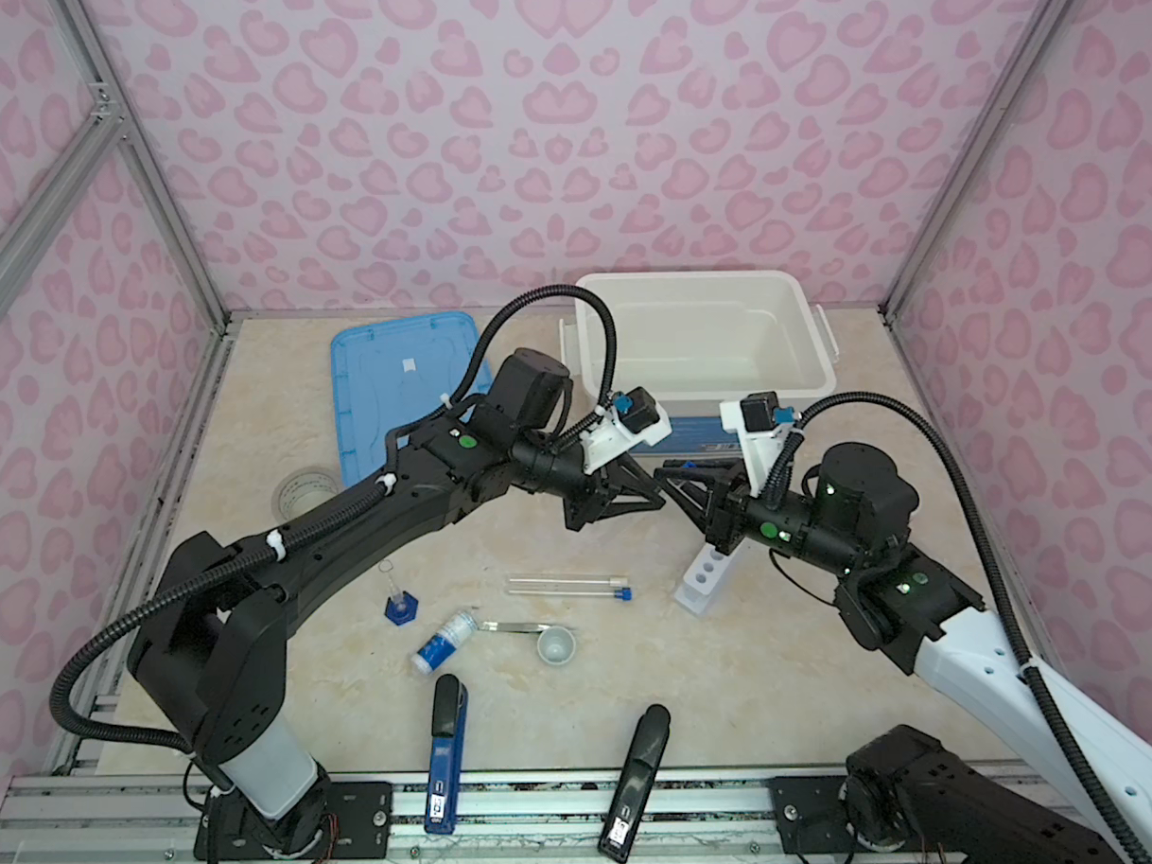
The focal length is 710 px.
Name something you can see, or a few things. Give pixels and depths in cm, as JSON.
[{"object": "aluminium diagonal frame bar", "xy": [78, 169], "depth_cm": 84.0}, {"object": "blue black stapler", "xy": [448, 725], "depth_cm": 76.7}, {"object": "blue hexagonal cap needle", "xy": [399, 608], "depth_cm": 88.9}, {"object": "small white round cup", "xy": [556, 645], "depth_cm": 85.5}]
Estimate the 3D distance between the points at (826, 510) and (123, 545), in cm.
91.8
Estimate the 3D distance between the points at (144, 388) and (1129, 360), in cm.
127.7
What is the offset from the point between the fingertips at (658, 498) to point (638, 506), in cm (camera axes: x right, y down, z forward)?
-2.3, 0.7, -1.2
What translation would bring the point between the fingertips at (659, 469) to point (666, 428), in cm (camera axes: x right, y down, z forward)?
-0.6, -4.8, -6.4
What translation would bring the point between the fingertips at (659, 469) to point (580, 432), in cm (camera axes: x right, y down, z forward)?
-9.0, -4.6, -8.3
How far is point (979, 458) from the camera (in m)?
1.06
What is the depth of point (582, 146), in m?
1.04
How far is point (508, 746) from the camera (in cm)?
80.1
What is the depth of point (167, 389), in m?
1.12
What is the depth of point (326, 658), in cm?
86.4
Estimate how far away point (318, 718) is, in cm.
82.2
